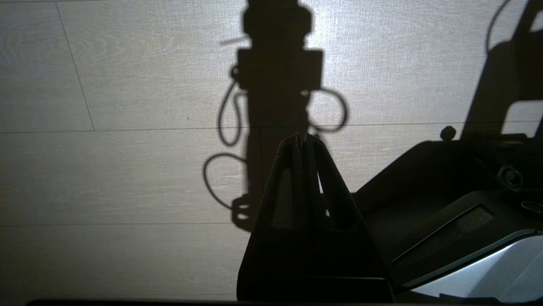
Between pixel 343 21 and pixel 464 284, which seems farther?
pixel 343 21

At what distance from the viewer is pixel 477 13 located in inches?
15.84

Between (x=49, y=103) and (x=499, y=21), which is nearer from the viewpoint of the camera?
(x=499, y=21)

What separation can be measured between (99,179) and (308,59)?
0.436 m

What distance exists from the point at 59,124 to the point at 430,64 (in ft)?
2.028

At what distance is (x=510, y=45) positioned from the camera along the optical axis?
0.418 m

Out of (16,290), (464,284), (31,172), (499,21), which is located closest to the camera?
(464,284)

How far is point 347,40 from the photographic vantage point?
1.387 feet

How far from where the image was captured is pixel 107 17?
0.421m

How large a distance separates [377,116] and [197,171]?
12.78 inches

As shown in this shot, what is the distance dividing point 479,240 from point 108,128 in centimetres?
54.7

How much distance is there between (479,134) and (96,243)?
764 mm

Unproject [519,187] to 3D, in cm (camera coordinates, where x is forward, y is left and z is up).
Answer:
(32.0, -28.4, -3.9)

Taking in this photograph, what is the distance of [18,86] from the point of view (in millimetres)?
471

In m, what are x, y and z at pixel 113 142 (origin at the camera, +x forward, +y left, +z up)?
(0.503, 0.277, 0.018)

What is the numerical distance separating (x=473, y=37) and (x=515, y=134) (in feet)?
0.621

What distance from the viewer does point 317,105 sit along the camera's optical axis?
0.463 metres

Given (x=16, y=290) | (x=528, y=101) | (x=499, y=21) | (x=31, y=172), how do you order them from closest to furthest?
1. (x=499, y=21)
2. (x=528, y=101)
3. (x=31, y=172)
4. (x=16, y=290)

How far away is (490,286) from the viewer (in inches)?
11.13

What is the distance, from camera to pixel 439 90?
1.468 ft

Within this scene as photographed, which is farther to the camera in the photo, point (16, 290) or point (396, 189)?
point (16, 290)

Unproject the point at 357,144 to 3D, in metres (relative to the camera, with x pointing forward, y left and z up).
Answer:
(0.488, -0.147, 0.015)

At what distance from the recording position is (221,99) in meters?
0.464
